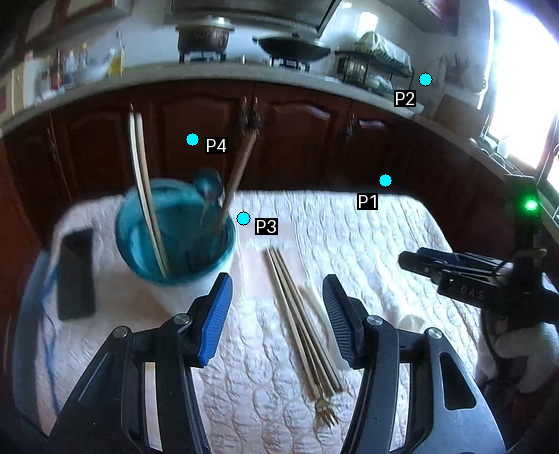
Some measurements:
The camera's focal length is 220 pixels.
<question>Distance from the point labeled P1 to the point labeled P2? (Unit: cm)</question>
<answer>101.4</answer>
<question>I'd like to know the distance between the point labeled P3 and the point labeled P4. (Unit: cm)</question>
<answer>49.7</answer>
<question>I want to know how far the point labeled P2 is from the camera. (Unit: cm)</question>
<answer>103.3</answer>
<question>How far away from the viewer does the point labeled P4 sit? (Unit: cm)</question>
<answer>67.1</answer>
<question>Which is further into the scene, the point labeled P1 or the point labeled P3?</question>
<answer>point labeled P1</answer>
